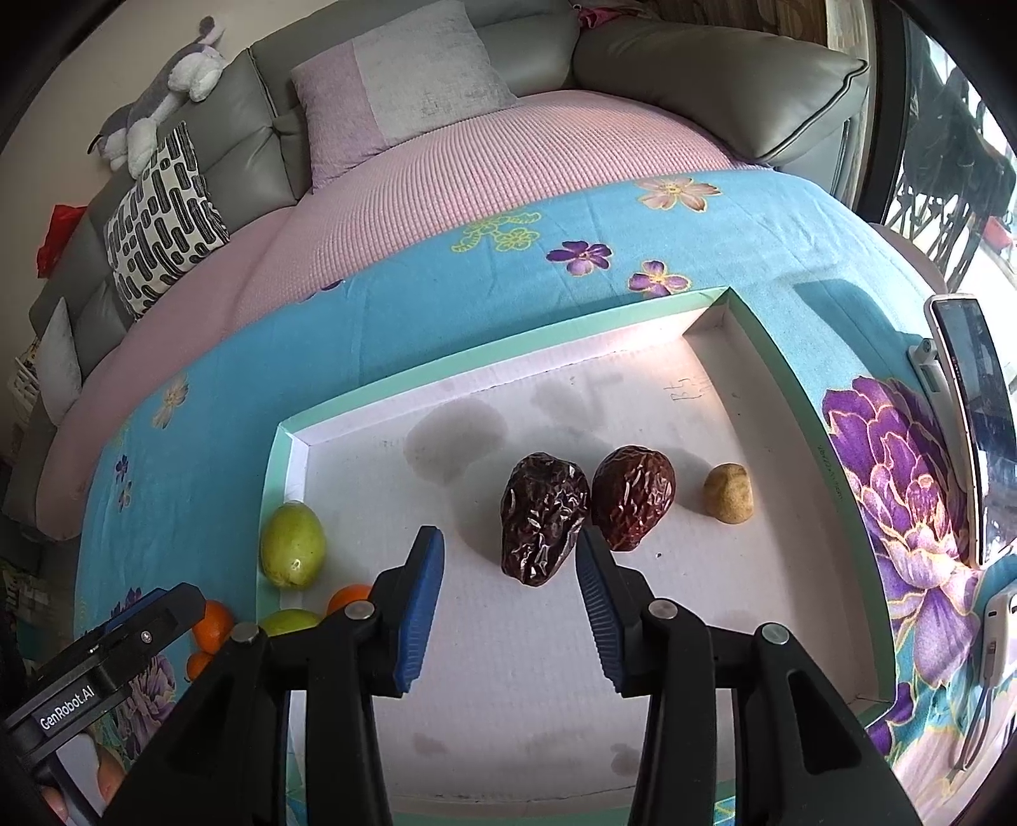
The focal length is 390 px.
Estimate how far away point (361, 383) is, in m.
0.261
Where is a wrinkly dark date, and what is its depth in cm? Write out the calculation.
Pixel: (545, 500)
Edges: (516, 578), (562, 460)
Size in pixels = √((562 - 516)² + (578 - 460)²) = 127 px
True size ≈ 5.3 cm
Depth = focal length × true size / size in pixels = 390 × 5.3 / 127 = 16.3 cm
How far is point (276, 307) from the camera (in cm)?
38.9
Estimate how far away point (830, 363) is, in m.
0.169
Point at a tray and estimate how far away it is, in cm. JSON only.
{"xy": [513, 724], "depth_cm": 13.8}
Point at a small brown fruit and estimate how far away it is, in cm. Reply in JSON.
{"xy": [725, 488], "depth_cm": 14.2}
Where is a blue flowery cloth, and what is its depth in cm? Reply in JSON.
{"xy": [175, 500], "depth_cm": 27.1}
